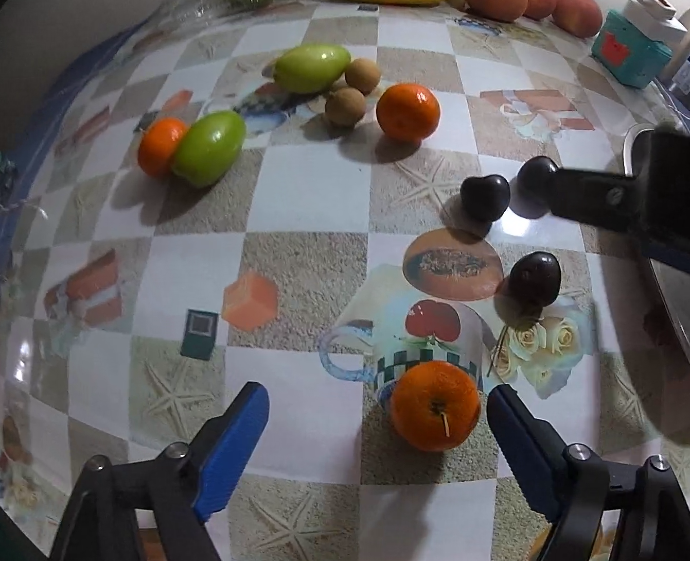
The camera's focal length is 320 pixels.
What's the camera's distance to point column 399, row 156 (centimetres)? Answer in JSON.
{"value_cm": 17.9}
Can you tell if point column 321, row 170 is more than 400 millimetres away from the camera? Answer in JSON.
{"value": false}
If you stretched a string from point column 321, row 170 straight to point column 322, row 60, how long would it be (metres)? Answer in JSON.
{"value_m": 0.082}
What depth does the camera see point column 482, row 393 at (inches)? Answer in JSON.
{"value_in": 5.3}
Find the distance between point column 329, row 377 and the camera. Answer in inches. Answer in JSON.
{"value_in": 5.6}
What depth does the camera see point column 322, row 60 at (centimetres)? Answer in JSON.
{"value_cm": 17.5}
